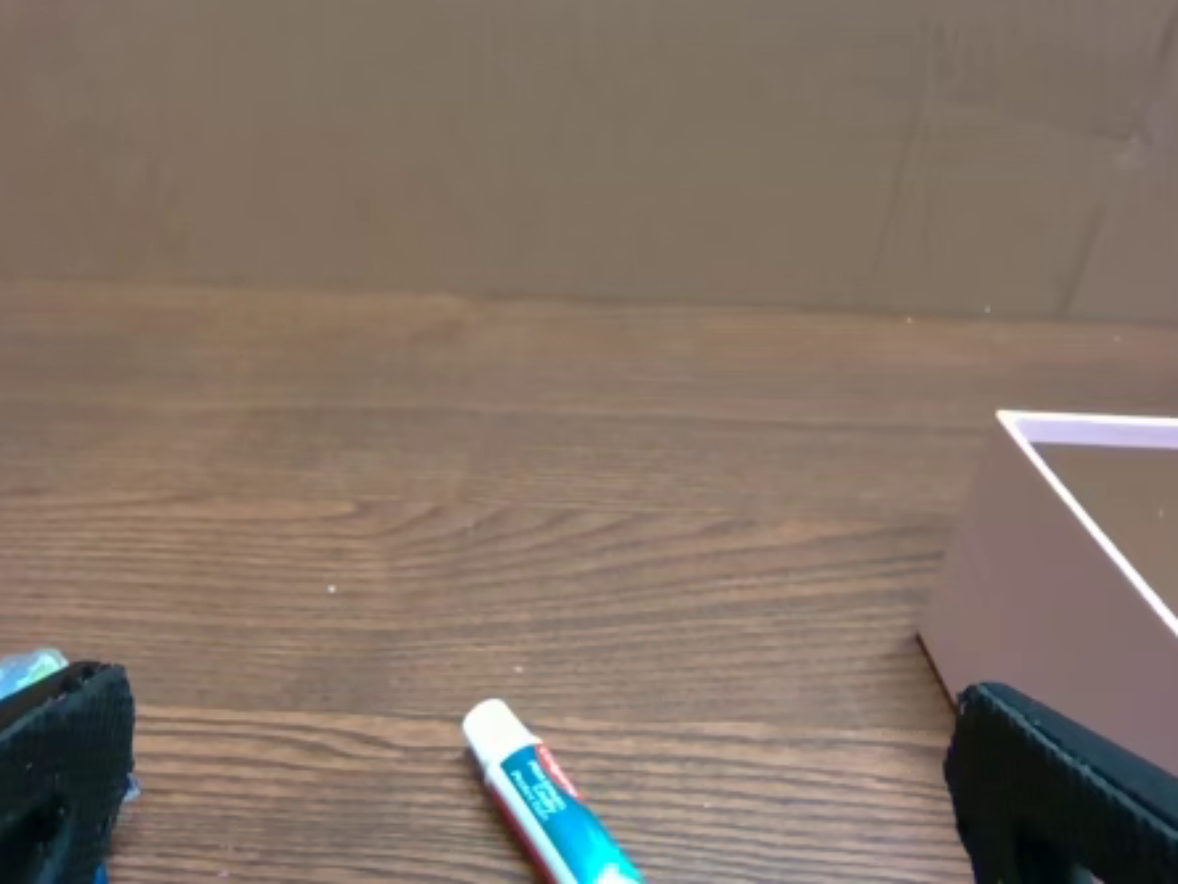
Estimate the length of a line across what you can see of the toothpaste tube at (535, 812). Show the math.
Actual span ≈ 2.1 cm
Opposite edges: (515, 828), (574, 783)
Span in pixels = √((574 − 515)² + (828 − 783)²) = 74 px
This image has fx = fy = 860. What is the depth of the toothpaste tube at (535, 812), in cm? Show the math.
Depth = focal length × actual span ÷ span in pixels = 860 × 2.1 ÷ 74 = 24.4 cm
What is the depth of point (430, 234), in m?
0.59
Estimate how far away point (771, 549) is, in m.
0.38
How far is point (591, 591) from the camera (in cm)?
35.5
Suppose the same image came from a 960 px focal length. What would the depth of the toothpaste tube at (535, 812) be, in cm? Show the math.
Depth = focal length × actual span ÷ span in pixels = 960 × 2.1 ÷ 74 = 27.2 cm
